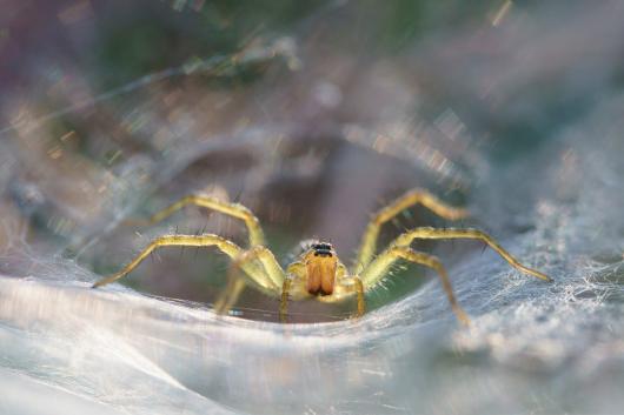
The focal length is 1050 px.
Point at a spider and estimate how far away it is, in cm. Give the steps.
Location: (323, 255)
Endpoints: (93, 287), (542, 273)
Size in pixels = √((542 − 93)² + (287 − 273)²) = 449 px
Physical size ≈ 3.0 cm
Distance from the camera = focal length × physical size / size in pixels = 1050 × 3.0 / 449 = 7.0 cm
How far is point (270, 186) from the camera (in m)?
0.081
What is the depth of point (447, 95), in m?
0.090
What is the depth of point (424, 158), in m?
0.088
